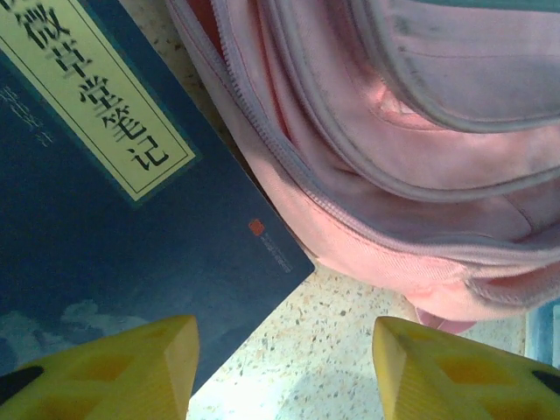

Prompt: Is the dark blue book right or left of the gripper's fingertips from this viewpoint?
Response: left

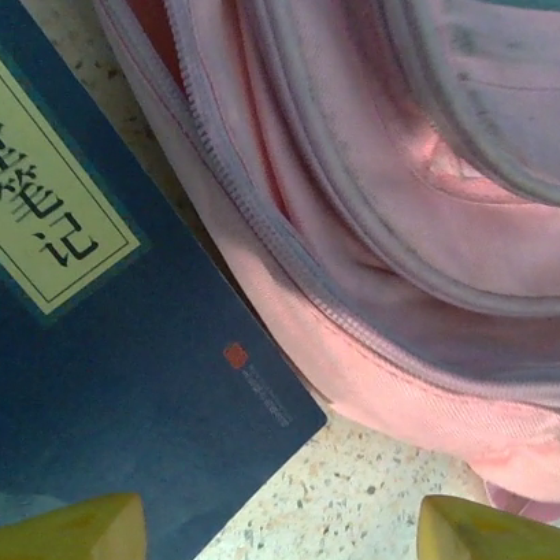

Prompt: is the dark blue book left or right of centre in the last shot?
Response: left

